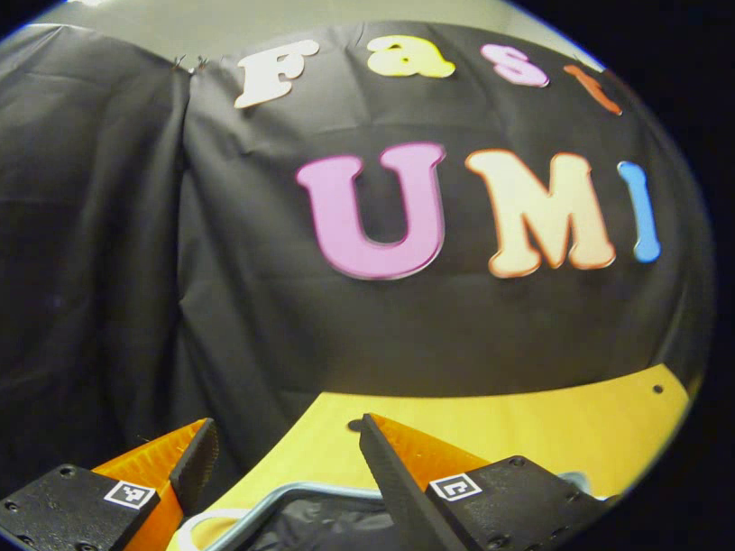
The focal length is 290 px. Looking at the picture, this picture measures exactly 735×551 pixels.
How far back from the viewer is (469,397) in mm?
500

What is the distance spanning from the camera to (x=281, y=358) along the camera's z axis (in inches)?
22.87

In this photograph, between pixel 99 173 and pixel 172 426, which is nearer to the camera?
pixel 99 173

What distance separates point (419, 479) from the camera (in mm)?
75

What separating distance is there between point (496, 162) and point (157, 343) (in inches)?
33.63

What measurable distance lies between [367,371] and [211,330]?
0.381 m

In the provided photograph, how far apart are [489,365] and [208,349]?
0.621 m

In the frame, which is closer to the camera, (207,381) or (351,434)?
(351,434)

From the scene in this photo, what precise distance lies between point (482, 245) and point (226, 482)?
1029mm

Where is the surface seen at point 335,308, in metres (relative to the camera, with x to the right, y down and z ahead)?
(-0.056, 0.068, 0.518)

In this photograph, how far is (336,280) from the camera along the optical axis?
1.657 feet

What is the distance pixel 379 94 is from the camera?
16.94 inches

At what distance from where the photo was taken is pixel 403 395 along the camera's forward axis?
1.736 feet

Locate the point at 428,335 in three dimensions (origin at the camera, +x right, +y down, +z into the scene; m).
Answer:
(0.111, 0.115, 0.487)

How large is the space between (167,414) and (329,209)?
75.7cm

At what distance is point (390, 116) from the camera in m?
0.438

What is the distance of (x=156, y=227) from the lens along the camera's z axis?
55.1 centimetres

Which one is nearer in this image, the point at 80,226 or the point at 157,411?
the point at 80,226

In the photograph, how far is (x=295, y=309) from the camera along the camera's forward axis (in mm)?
542

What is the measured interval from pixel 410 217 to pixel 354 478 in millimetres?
478

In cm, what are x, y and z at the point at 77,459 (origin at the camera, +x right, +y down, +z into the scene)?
(-67.5, 53.6, 28.4)
